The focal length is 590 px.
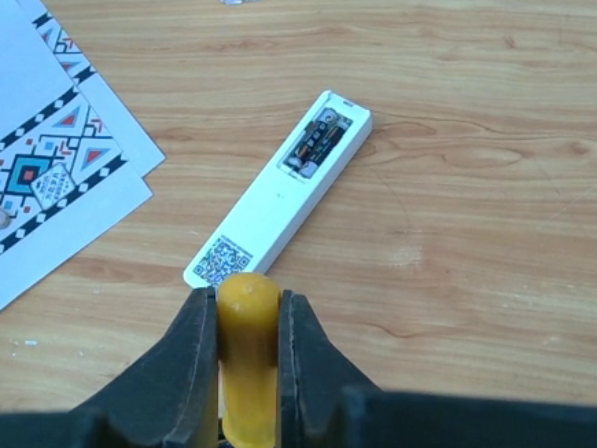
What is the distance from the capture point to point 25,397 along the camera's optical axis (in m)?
0.351

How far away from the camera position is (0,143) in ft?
1.401

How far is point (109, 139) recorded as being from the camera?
0.411 m

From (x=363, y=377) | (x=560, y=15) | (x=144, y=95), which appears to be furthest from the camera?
(x=144, y=95)

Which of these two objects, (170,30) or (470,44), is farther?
(170,30)

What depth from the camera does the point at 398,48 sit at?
400 millimetres

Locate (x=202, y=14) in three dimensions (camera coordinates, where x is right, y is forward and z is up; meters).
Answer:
(-0.073, 0.441, 0.157)

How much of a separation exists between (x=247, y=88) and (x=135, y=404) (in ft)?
1.149

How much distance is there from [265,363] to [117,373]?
0.243m

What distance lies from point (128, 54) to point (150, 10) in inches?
1.63

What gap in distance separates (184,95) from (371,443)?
0.403 metres

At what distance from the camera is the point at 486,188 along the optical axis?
0.353m

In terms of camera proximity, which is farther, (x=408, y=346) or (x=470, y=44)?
(x=470, y=44)

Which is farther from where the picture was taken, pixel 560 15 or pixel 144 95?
pixel 144 95

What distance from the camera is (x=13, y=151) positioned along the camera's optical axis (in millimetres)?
422

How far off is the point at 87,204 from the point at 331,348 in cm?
32.7

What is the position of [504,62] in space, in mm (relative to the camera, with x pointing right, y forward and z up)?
(127, 382, 100)

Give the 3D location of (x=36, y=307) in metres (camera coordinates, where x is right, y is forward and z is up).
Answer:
(-0.173, 0.373, -0.055)

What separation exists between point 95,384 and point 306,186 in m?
0.175

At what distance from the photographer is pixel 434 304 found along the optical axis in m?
0.333

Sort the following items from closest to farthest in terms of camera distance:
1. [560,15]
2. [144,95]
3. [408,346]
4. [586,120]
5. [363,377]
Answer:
1. [363,377]
2. [408,346]
3. [586,120]
4. [560,15]
5. [144,95]

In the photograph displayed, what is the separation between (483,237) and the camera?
343 mm

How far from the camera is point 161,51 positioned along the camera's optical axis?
434 millimetres
